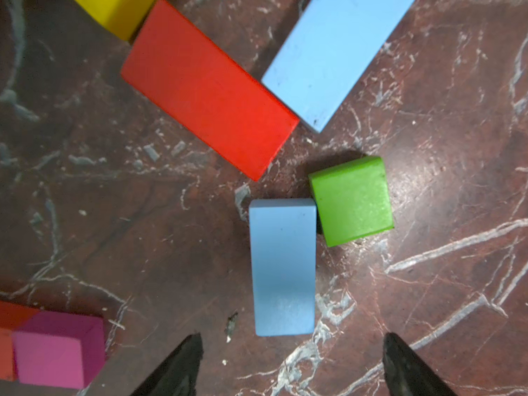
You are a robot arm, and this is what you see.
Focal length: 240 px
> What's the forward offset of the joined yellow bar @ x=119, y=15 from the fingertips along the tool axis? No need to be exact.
Roughly 0.04 m.
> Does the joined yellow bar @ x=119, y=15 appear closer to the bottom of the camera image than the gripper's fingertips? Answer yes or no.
No.
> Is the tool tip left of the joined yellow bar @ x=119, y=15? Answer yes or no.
no
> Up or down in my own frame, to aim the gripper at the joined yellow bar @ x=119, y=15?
Up.
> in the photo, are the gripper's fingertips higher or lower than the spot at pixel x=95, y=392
Higher.
